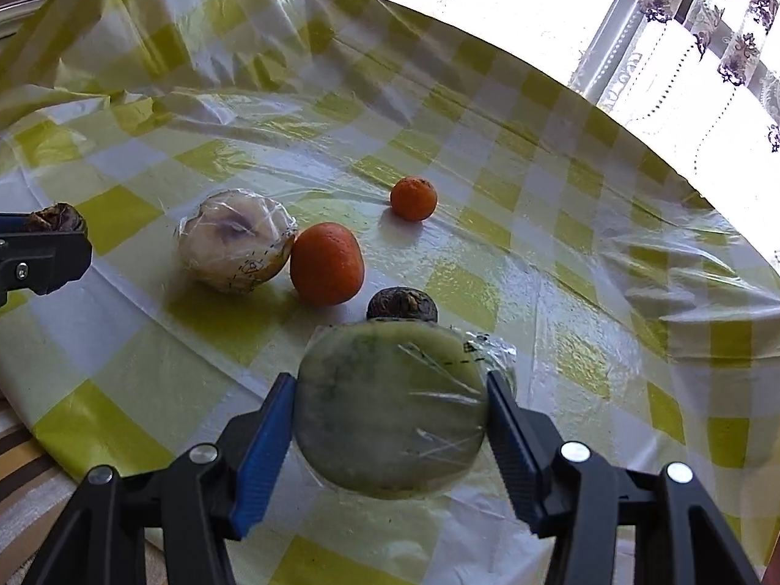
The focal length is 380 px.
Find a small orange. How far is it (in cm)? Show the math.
Pixel: (412, 198)
Endpoints: (389, 199), (437, 199)
Size in pixels = 437 − 389 = 48 px
Physical size ≈ 3.9 cm
Depth = focal length × physical size ÷ size in pixels = 380 × 3.9 ÷ 48 = 30.9 cm
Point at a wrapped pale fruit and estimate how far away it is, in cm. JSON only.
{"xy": [237, 238], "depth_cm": 17.8}
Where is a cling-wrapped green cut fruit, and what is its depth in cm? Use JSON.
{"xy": [390, 411], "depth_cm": 10.4}
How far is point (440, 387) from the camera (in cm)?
10.5
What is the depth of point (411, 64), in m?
0.491
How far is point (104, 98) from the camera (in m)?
0.265
